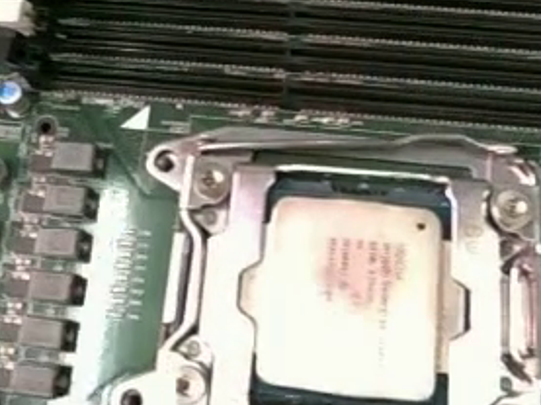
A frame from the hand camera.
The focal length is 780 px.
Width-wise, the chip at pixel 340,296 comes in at 4.3 centimeters.
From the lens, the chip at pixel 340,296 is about 17.1 centimeters away.
